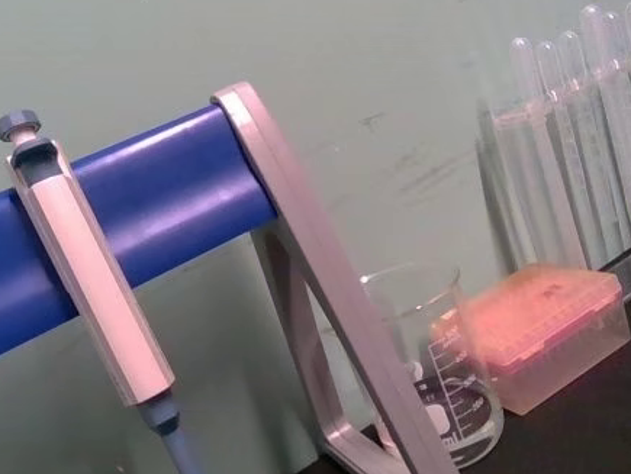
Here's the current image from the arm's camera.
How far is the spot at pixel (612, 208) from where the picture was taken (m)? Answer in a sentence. I'd say 0.636 meters.
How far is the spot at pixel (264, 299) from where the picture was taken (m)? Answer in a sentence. I'd say 0.486 meters.
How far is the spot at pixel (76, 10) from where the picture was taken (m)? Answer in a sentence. I'd say 0.419 meters.
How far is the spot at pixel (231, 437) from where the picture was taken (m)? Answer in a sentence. I'd say 0.483 meters.
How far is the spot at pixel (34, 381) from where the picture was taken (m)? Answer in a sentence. I'd say 0.411 meters.
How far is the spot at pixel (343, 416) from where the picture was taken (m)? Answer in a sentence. I'd say 0.484 meters.
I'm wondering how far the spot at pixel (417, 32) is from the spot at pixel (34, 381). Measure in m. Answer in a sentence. The distance is about 0.448 meters.
